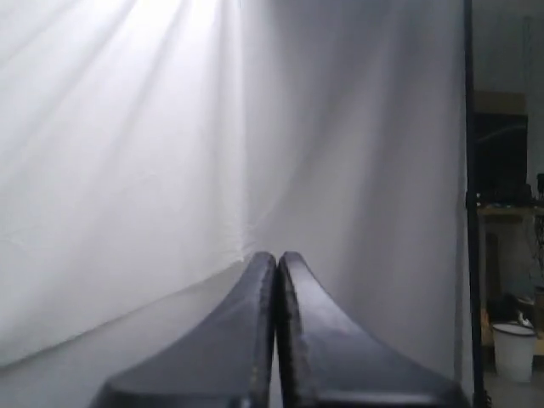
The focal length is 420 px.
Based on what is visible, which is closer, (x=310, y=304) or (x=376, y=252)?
(x=310, y=304)

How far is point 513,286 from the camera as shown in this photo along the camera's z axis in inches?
81.99

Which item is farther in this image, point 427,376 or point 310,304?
point 310,304

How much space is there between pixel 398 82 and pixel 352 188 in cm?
27.0

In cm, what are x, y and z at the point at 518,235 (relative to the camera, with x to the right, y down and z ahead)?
(122.4, 23.6, 209.6)

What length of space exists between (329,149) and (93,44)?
536 mm

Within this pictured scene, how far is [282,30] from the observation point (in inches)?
37.86

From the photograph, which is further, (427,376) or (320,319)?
(320,319)

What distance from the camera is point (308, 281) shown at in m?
0.098

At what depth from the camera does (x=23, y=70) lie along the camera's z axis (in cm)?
79.4

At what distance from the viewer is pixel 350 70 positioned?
3.186ft

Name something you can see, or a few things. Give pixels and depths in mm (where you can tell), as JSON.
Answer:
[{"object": "white bucket", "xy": [514, 350]}, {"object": "white curtain", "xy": [171, 127], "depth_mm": 874}, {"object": "dark pole", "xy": [469, 170], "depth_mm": 958}]

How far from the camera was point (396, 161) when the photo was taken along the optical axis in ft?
3.162

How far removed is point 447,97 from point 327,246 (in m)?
0.449

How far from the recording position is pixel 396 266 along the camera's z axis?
934 millimetres

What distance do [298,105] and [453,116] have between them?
363 mm

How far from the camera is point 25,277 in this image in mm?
797

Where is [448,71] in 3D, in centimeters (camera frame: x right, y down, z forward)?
(41.4, -27.0, 98.6)
